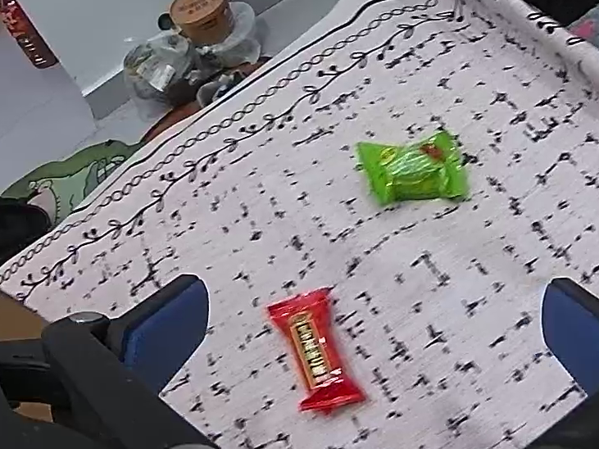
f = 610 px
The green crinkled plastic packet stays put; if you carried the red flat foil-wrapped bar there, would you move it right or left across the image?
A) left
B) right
B
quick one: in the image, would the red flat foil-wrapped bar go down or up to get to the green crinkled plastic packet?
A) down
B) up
B
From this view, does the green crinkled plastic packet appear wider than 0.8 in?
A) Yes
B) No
A
